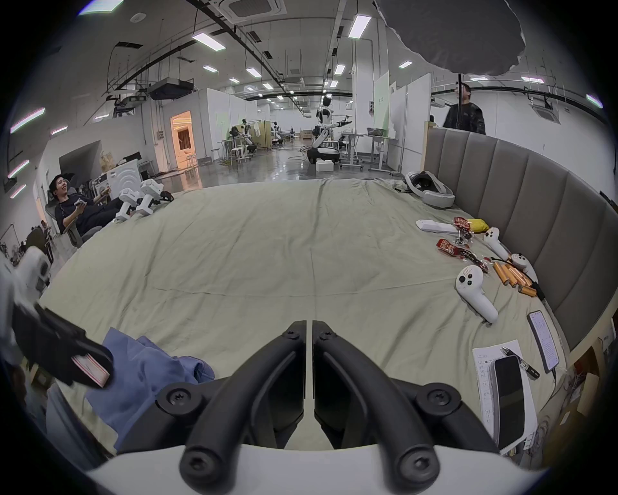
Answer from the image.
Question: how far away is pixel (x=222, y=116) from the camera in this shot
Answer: 522.8 centimeters.

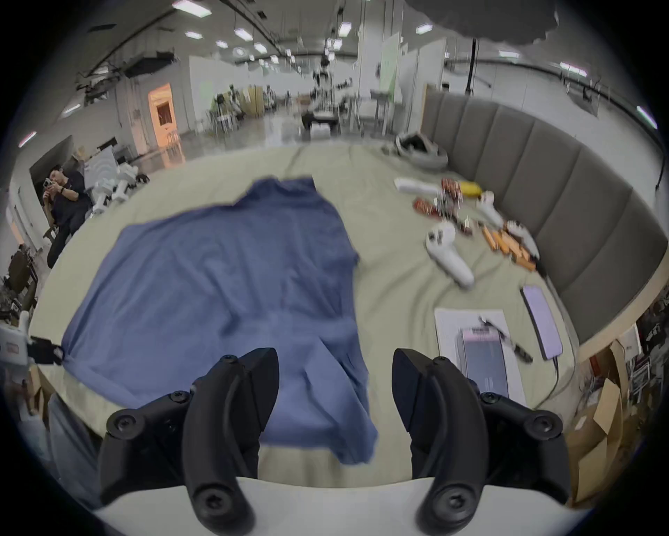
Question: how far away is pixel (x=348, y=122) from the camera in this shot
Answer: 338.4 centimeters.

